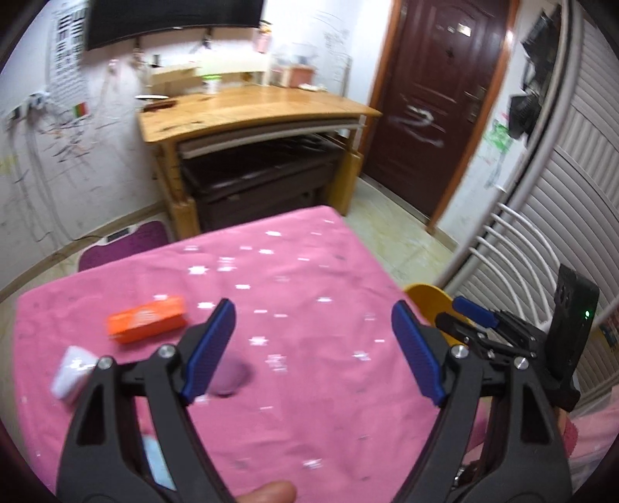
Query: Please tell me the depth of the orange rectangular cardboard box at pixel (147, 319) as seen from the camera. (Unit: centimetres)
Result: 18.6
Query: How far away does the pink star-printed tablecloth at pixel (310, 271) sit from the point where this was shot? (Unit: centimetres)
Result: 29.6
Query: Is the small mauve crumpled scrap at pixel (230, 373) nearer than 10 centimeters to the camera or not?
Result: No.
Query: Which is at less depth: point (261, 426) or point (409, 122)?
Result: point (261, 426)
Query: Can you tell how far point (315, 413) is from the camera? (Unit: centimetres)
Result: 17.8
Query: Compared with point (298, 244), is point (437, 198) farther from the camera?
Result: Yes.
